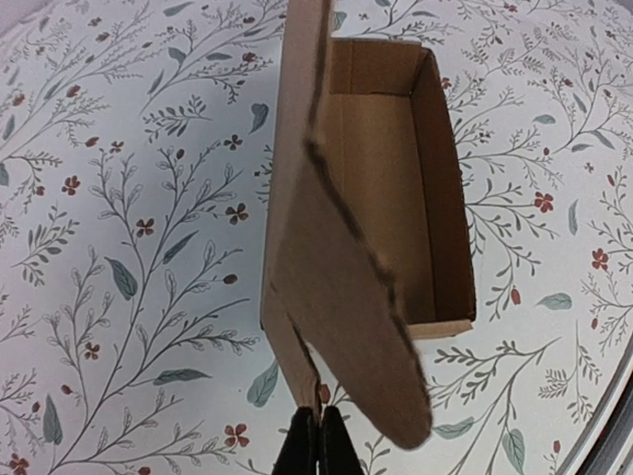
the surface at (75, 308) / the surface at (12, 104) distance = 9.3 inches
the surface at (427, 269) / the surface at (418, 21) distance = 9.4 inches
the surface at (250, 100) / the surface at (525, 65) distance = 10.0 inches
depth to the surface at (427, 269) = 8.6 inches
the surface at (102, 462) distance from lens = 6.8 inches
